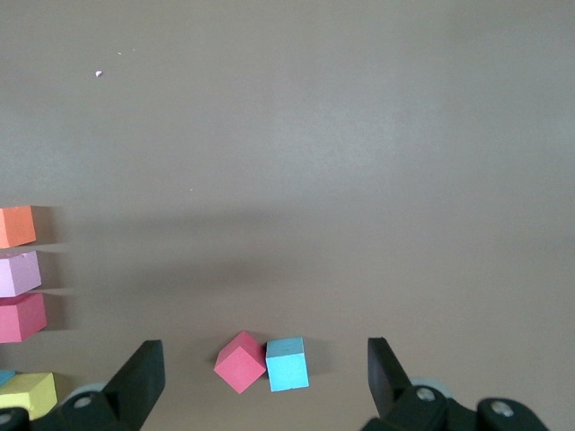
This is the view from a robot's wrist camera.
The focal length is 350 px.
[request] Which direction, left or right, would the pink block located at column 240, row 364 need to go to end up on the other side of the lilac block located at column 19, row 268 as seen by the camera?
[reply] Left.
[request] If the image were mirrored left-to-right, which side would the lilac block located at column 19, row 268 be on relative to the blue block located at column 284, row 355, left or right?
[reply] Right.
[request] With pixel rows counted downward from the top edge, which has the smaller row number, the blue block located at column 284, row 355 or the orange block located at column 16, row 224?
[reply] The orange block.
[request] Pick the item nearer the photo's left edge: the orange block located at column 16, row 224 or the blue block located at column 284, row 355?
[reply] The orange block.
